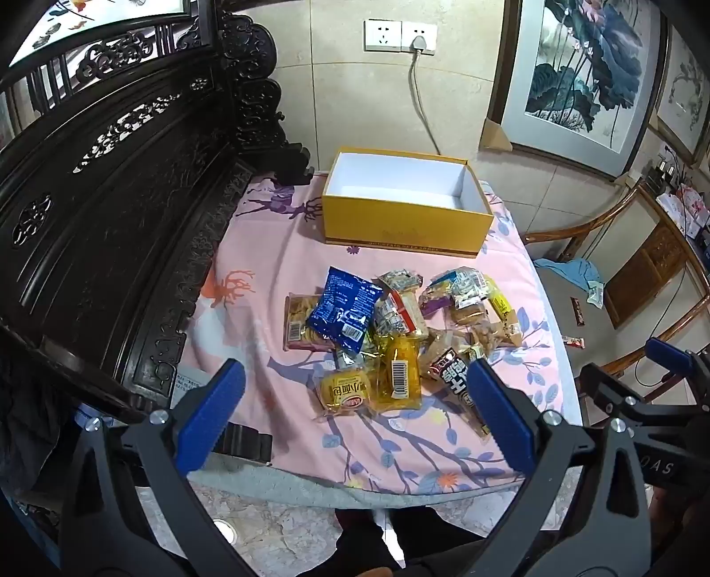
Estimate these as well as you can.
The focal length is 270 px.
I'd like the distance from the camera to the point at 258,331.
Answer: 41.9 centimetres, roughly.
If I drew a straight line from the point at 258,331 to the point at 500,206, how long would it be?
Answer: Approximately 68.5 centimetres.
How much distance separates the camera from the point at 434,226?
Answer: About 49.4 centimetres from the camera.
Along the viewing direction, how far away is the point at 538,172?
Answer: Somewhere near 71.7 centimetres.
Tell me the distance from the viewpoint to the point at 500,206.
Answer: Roughly 66.7 centimetres from the viewpoint.
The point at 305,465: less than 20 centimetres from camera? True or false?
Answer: False
